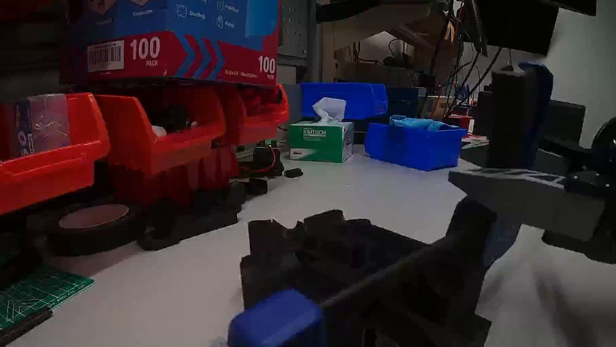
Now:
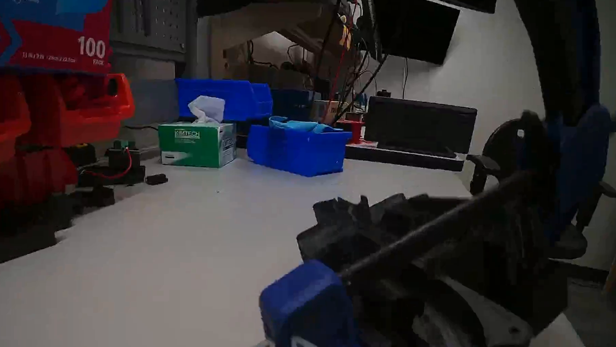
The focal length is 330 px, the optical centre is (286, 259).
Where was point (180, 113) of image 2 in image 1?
[303, 113]
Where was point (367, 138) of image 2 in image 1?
[476, 132]
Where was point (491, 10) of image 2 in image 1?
[591, 12]
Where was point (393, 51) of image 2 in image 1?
[497, 43]
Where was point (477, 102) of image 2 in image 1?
[583, 99]
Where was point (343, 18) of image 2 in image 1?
[446, 13]
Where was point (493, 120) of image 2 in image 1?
[601, 115]
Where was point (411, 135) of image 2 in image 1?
hidden
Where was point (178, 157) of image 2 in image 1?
[305, 153]
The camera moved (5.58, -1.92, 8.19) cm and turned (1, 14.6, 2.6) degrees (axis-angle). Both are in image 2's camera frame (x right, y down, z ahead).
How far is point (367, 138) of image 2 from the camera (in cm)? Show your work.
Match in image 1: (476, 132)
Lens distortion: too large to triangulate
Depth by eye ≈ 102.7 cm
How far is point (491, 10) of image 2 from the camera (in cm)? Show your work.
Match in image 1: (591, 12)
Lens distortion: too large to triangulate
Depth by eye ≈ 64.3 cm
